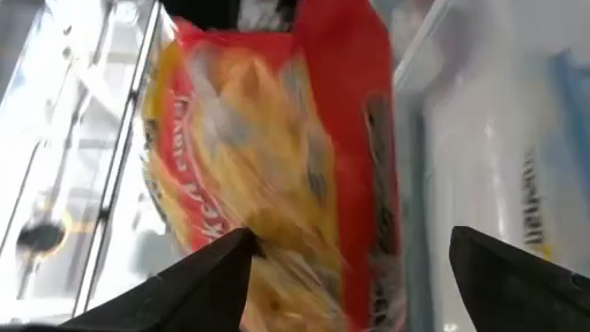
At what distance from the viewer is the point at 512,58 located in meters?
0.388

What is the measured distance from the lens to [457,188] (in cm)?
46.9

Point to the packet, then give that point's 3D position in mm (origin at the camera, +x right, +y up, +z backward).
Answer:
(268, 165), at (-7, 0, -103)

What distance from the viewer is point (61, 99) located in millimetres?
3225

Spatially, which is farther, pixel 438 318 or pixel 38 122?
pixel 38 122

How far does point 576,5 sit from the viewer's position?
0.308 metres

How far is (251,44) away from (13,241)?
354.8cm

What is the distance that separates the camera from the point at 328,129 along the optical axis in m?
0.099

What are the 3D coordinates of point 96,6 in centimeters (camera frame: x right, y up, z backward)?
(-174.2, 140.7, -346.2)

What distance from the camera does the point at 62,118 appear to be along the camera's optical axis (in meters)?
3.214

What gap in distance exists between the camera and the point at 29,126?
3.055 metres

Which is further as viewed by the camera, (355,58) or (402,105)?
(402,105)

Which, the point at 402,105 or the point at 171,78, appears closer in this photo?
the point at 171,78

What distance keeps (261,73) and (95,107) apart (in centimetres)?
369.6

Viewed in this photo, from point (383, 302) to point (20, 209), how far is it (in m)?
3.578

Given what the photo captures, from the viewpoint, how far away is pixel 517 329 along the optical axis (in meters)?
0.071

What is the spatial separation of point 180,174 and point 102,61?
3.813 m

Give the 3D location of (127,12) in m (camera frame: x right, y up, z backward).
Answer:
(-1.534, 1.417, -3.598)
